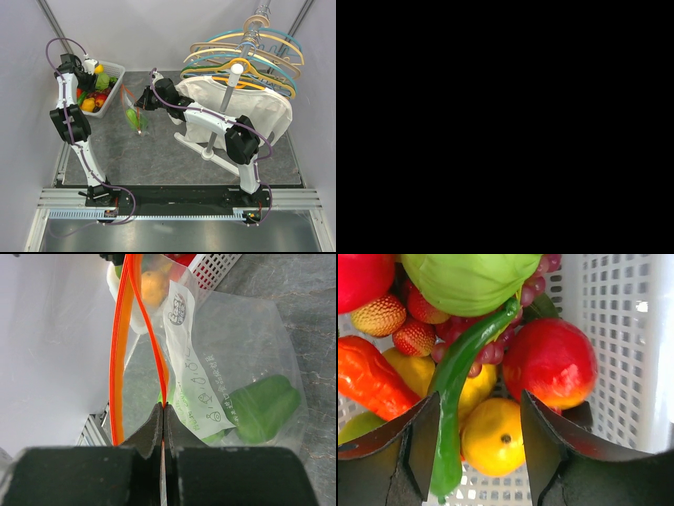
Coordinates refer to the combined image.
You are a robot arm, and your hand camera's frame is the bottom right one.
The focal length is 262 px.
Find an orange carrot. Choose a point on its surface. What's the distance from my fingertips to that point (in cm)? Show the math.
Where the fingertips would meet: at (479, 396), depth ≈ 14.9 cm
Orange carrot: at (365, 377), depth ≈ 18.2 cm
Ahead = object depth - fingertip depth = 18.2 - 14.9 = 3.3 cm
Right of the fingertips ≈ -8.0 cm
Down from the fingertips ≈ -1.0 cm
Distance = sqrt(ahead^2 + right^2 + down^2) = sqrt(3.3^2 + (-8.0)^2 + (-1.0)^2) = 8.7 cm
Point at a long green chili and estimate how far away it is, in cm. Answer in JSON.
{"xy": [455, 377], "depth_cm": 16.7}
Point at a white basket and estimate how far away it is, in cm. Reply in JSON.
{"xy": [639, 337], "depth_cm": 16.2}
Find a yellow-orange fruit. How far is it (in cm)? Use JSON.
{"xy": [492, 436], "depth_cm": 18.6}
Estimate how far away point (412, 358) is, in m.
0.23
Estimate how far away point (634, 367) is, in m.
0.17
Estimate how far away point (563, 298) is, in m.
0.24
